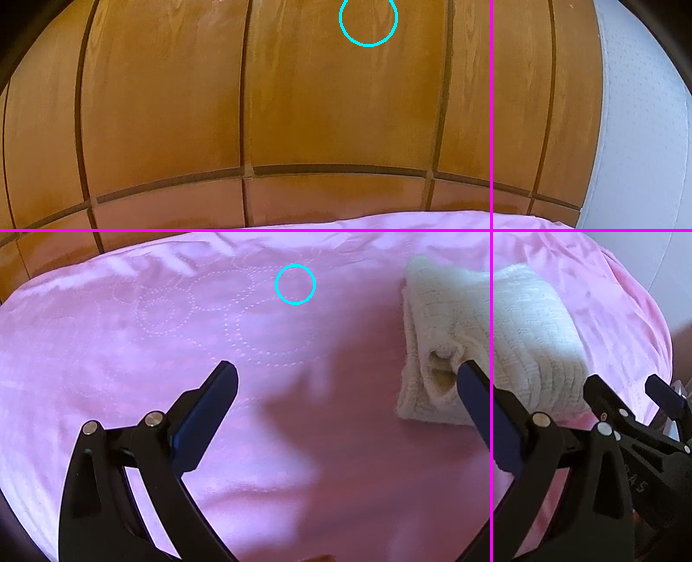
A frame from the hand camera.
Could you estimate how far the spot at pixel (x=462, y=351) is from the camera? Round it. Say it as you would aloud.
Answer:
twenty centimetres
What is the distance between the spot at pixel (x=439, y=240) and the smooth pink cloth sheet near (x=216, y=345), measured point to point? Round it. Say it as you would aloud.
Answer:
forty-three centimetres
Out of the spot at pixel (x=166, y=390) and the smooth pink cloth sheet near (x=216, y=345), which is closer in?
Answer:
the spot at pixel (x=166, y=390)
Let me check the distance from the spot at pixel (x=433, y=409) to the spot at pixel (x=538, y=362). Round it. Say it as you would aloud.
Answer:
eleven centimetres
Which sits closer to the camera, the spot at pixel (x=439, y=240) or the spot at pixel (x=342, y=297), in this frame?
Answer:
the spot at pixel (x=342, y=297)
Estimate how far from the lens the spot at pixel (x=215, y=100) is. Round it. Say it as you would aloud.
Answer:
thirty-three centimetres
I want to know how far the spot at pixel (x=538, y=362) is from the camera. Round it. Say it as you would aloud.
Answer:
nineteen centimetres
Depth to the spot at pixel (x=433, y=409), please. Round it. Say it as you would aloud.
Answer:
twenty centimetres
